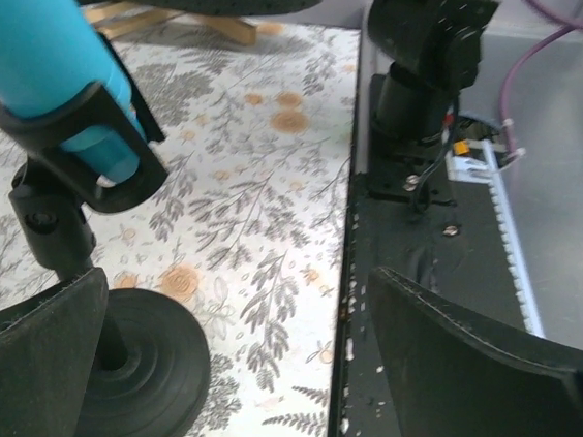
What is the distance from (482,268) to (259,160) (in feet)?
0.679

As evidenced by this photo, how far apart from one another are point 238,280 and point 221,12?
346mm

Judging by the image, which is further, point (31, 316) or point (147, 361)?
point (147, 361)

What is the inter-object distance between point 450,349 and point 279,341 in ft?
0.693

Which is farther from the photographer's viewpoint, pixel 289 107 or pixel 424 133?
pixel 289 107

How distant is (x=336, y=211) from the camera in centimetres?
38.1

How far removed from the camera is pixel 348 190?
0.403m

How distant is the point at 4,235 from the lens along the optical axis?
33.2 cm

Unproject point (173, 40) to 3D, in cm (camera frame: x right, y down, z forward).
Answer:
(-15.6, -23.3, 56.7)

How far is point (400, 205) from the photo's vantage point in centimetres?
38.7

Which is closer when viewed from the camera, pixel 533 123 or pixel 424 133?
pixel 424 133

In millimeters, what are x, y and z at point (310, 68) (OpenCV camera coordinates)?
(22, -181, 539)

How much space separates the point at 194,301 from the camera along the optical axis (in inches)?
12.19

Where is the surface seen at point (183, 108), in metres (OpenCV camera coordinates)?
(-0.116, -0.117, 0.466)

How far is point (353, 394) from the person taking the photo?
27.4 centimetres

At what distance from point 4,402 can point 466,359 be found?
0.290 feet

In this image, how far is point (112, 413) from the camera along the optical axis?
0.239 metres

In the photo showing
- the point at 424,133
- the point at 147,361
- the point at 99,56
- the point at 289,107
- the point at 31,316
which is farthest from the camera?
the point at 289,107

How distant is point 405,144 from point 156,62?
0.313m

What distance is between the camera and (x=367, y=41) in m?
0.593

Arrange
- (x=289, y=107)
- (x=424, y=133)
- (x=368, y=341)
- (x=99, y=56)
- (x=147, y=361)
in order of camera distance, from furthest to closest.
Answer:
(x=289, y=107)
(x=424, y=133)
(x=368, y=341)
(x=147, y=361)
(x=99, y=56)

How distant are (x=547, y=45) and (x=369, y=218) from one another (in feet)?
1.408

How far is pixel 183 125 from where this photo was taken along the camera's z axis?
44.6 centimetres
